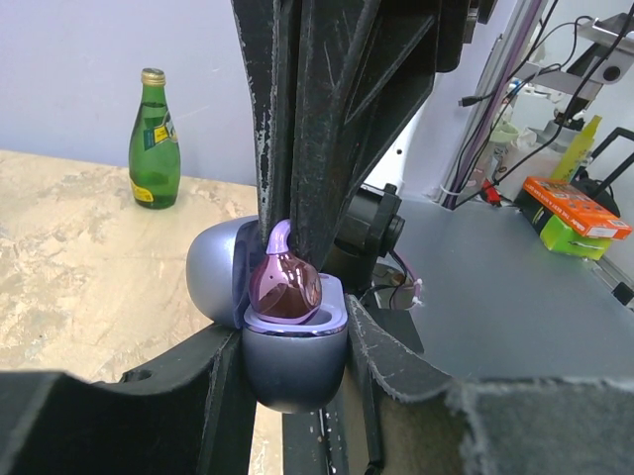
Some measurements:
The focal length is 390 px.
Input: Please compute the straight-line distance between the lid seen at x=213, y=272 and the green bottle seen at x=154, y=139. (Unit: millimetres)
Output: Around 474 mm, point to point.
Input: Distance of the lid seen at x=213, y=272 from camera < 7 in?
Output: Yep
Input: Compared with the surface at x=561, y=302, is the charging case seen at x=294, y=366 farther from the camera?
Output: Nope
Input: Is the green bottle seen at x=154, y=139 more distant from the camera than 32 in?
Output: Nope
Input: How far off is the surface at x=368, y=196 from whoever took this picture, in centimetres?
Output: 40.9 cm, roughly.
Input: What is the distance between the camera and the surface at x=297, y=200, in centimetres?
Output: It's about 9.6 cm away.
